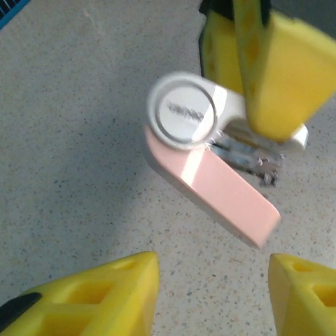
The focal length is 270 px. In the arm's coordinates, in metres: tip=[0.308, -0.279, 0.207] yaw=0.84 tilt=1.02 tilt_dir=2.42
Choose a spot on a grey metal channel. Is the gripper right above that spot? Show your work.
Grey metal channel: at (250, 153)
Going straight down, the gripper lands at: (215, 309)
Error right in the image ≈ 0.013 m
Error up in the image ≈ 0.039 m
Image right, in the arm's axes = (cos(yaw), sin(yaw)) = (cos(0.84), sin(0.84)) = (0.667, 0.745)
Image up, in the arm's axes = (-sin(yaw), cos(yaw)) = (-0.745, 0.667)
Move = error right * image right + error up * image up = 0.013 * (0.667, 0.745) + 0.039 * (-0.745, 0.667) = (-0.020, 0.036) m
Target = tip + move = (0.308, -0.279) + (-0.020, 0.036) = (0.288, -0.243) m
Distance to move = sqrt((-0.020)^2 + 0.036^2) = 0.041 m
Lined up (within 0.02 m)? 0.041 >= 0.02, so no
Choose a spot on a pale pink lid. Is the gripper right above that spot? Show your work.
Pale pink lid: at (216, 185)
Going straight down, the gripper lands at: (215, 309)
Error right in the image ≈ 0.001 m
Error up in the image ≈ 0.025 m
Image right, in the arm's axes = (cos(yaw), sin(yaw)) = (cos(0.84), sin(0.84)) = (0.667, 0.745)
Image up, in the arm's axes = (-sin(yaw), cos(yaw)) = (-0.745, 0.667)
Move = error right * image right + error up * image up = 0.001 * (0.667, 0.745) + 0.025 * (-0.745, 0.667) = (-0.018, 0.017) m
Target = tip + move = (0.308, -0.279) + (-0.018, 0.017) = (0.290, -0.262) m
Distance to move = sqrt((-0.018)^2 + 0.017^2) = 0.025 m
Lined up (within 0.02 m)? 0.025 >= 0.02, so no
